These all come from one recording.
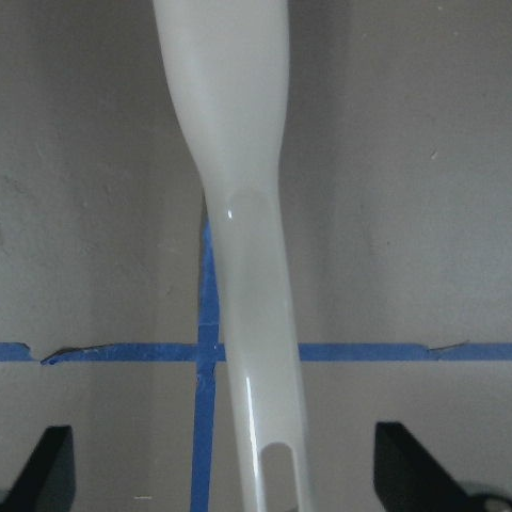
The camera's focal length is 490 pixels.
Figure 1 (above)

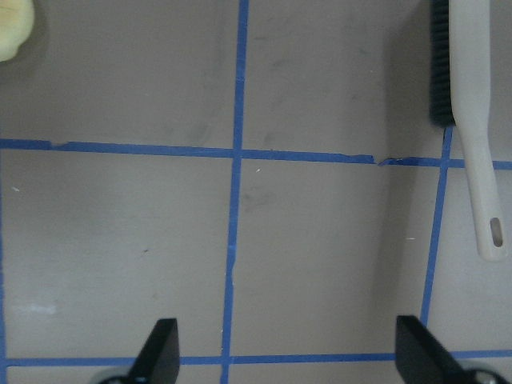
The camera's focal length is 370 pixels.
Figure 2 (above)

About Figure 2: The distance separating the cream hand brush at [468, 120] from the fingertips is 31.1 cm.
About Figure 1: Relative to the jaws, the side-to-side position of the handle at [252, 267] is 1.0 cm right.
